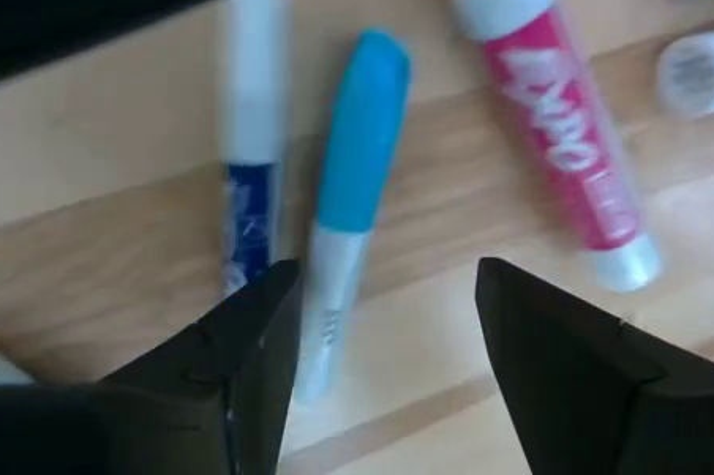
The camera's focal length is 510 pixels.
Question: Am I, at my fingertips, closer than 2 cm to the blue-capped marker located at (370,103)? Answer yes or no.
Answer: no

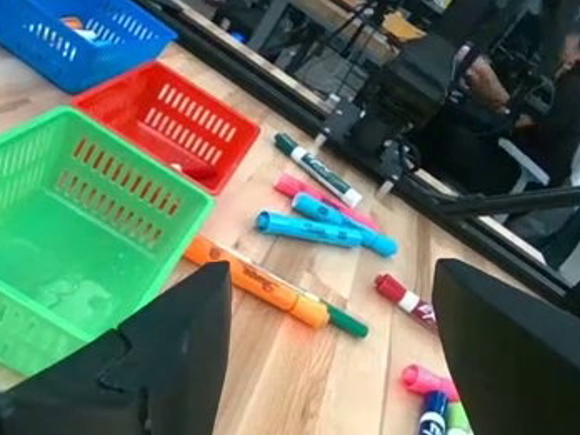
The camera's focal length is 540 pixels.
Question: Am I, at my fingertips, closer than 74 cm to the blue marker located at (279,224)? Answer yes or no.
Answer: yes

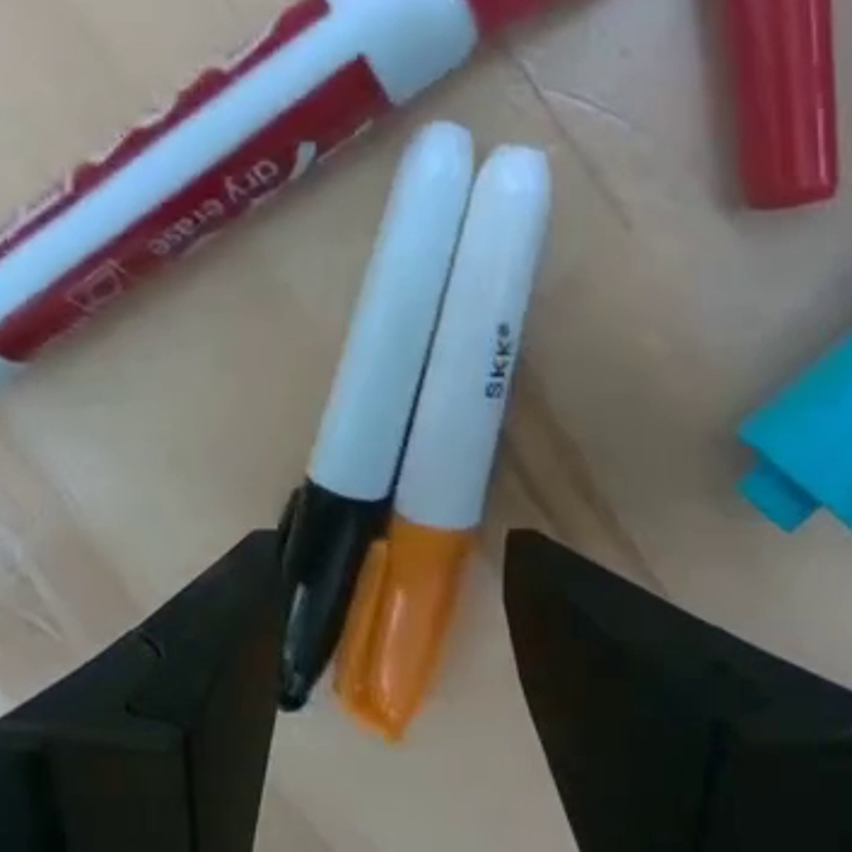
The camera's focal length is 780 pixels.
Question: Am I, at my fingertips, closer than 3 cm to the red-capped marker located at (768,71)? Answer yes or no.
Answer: no

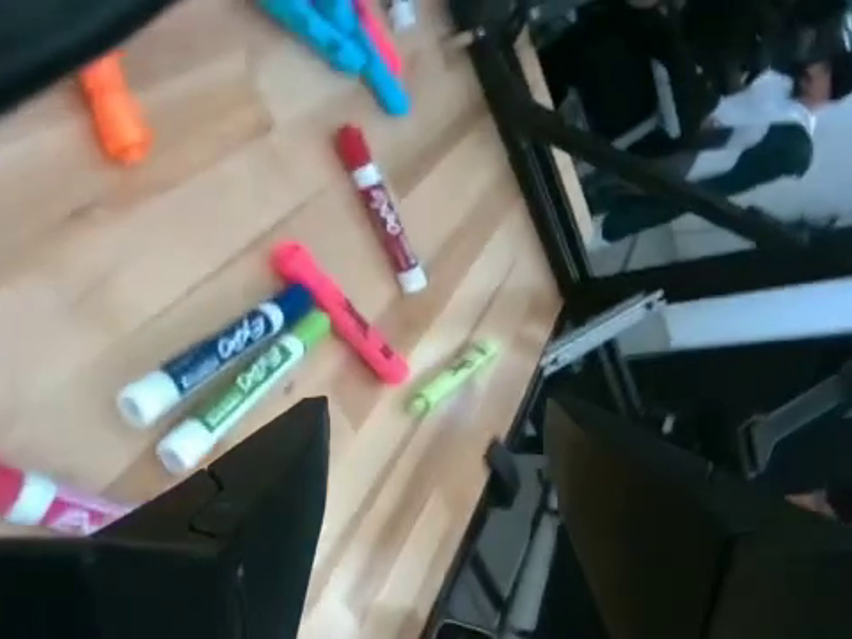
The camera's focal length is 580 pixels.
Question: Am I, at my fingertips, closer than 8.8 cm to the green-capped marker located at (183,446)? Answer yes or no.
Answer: no

